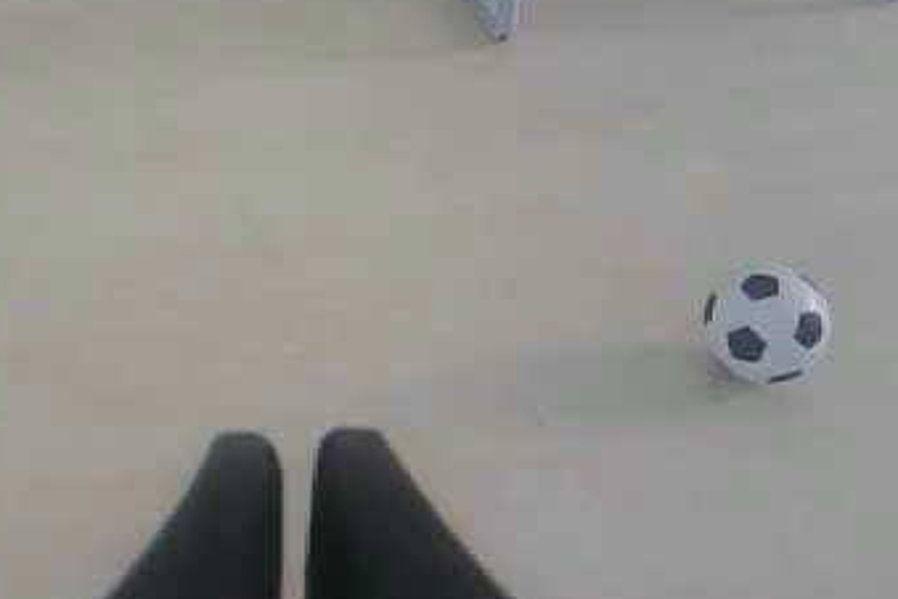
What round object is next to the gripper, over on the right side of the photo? Ball
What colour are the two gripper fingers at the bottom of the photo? The gripper fingers are dark grey, almost black.
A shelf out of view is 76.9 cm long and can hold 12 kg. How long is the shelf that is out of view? The shelf is 76.9 cm long.
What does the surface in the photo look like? A plain, pale beige surface
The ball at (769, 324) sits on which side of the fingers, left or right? right
